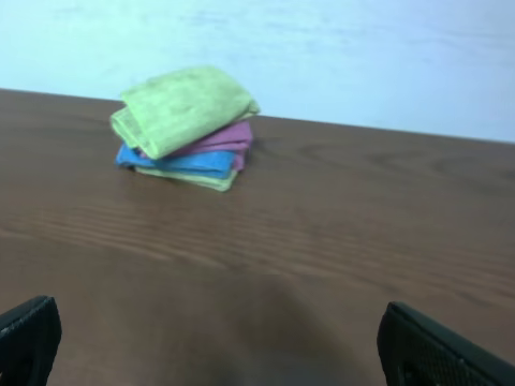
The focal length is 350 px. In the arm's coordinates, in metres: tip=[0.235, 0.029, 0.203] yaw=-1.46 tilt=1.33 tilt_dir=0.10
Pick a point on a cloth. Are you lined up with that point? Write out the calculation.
Cloth: at (189, 101)
Spot straight below the gripper: below the image
Gap right in the image ≈ -0.031 m
Gap up in the image ≈ 0.357 m
Image right, in the arm's axes = (cos(yaw), sin(yaw)) = (cos(-1.46), sin(-1.46)) = (0.111, -0.994)
Image up, in the arm's axes = (-sin(yaw), cos(yaw)) = (0.994, 0.111)
Move = gap right × image right + gap up × image up = -0.031 × (0.111, -0.994) + 0.357 × (0.994, 0.111) = (0.351, 0.070) m
Target = tip + move = (0.235, 0.029) + (0.351, 0.070) = (0.586, 0.099) m
Distance to move = √(0.351² + 0.070²) = 0.358 m
Lined up (within 0.02 m)? 0.358 ≥ 0.02, so no
